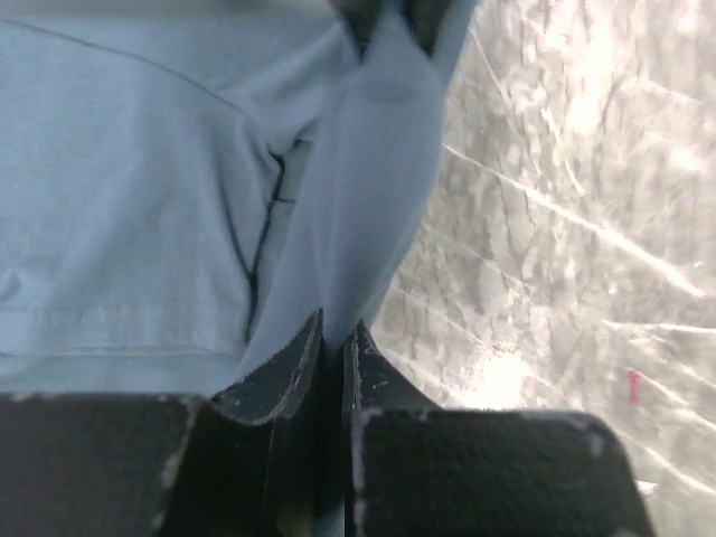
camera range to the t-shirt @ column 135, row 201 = 8.1 inches
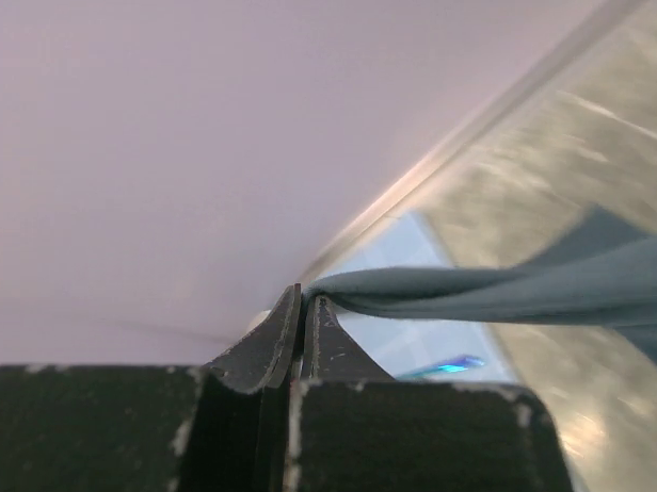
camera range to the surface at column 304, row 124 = 18.2 inches
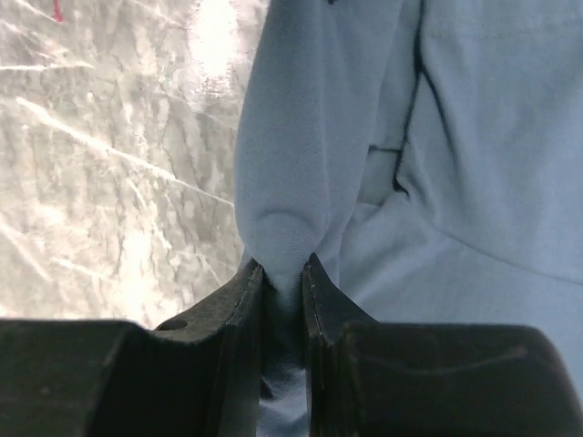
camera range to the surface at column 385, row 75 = 7.0 inches
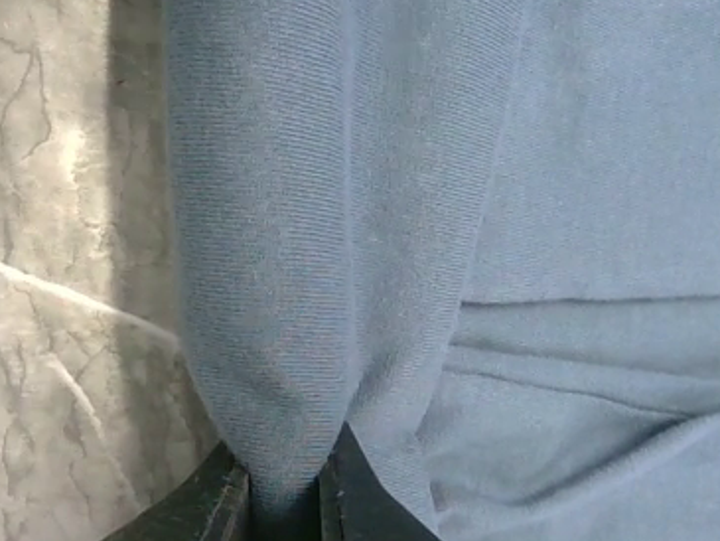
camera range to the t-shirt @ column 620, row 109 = 6.8 inches
